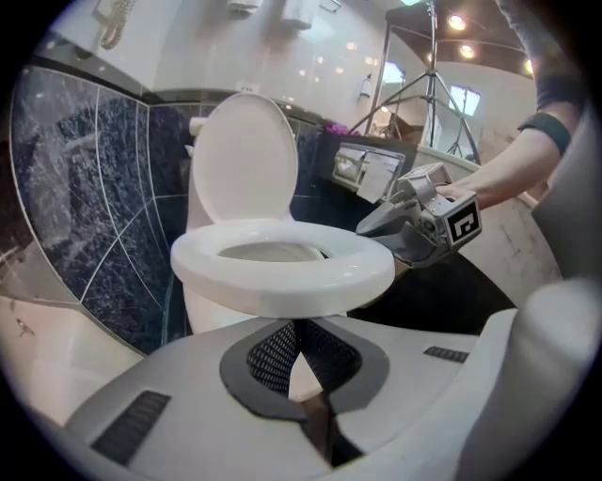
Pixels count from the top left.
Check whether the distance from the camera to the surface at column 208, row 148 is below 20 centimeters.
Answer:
no
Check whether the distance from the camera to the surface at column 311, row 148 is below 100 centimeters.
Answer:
yes
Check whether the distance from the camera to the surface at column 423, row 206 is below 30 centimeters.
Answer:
yes
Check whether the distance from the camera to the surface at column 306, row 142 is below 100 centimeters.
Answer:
yes
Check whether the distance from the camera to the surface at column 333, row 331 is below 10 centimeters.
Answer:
yes
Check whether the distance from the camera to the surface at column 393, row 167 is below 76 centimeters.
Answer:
yes
